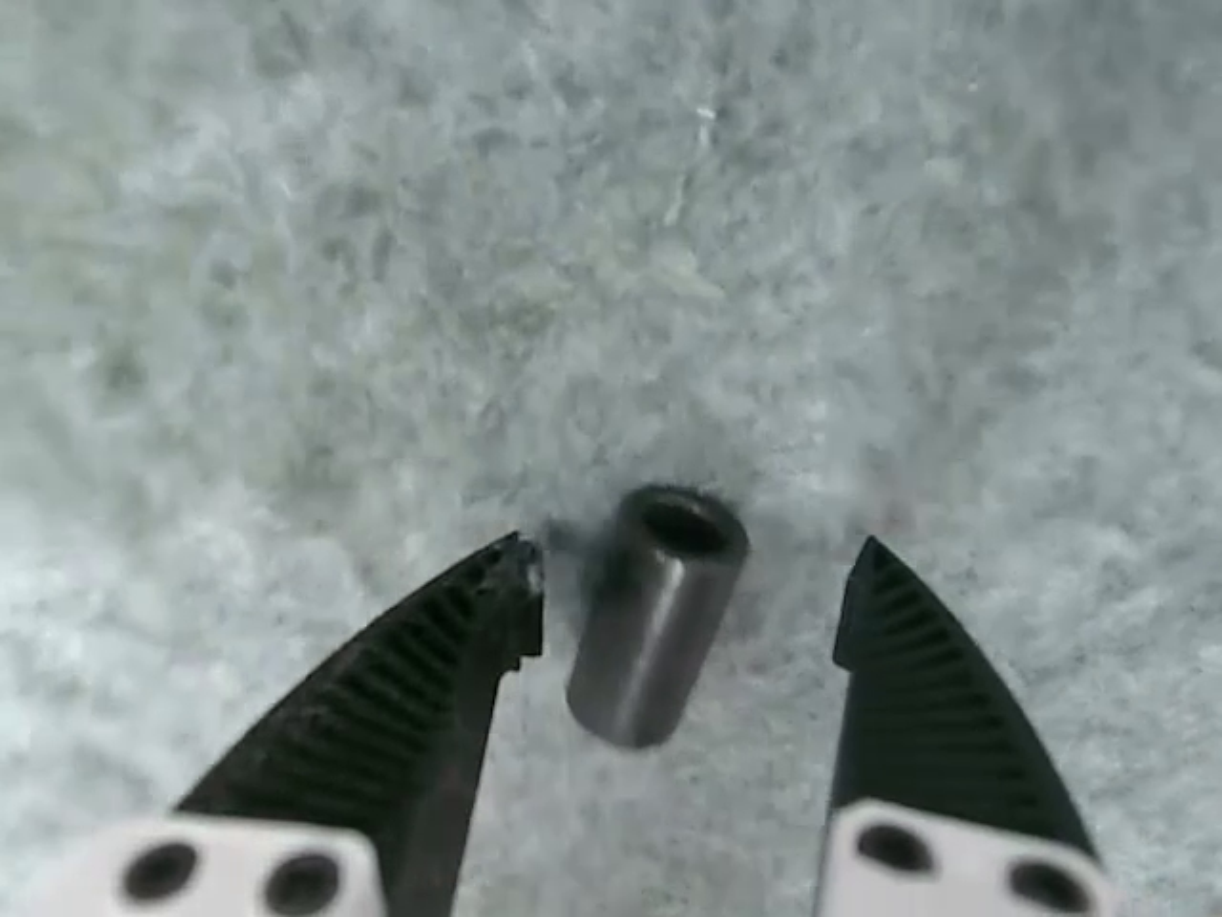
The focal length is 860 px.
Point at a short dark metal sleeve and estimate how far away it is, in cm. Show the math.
Position in the image: (653, 616)
Edge pixels: (598, 737), (696, 490)
Size in the image = sqrt((696 - 598)^2 + (737 - 490)^2) = 266 px
Actual size: about 3.8 cm
Distance = focal length * actual size / size in the image = 860 * 3.8 / 266 = 12.3 cm
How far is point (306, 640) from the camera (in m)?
0.134
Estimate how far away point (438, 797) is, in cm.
8.9
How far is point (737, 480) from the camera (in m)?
0.119
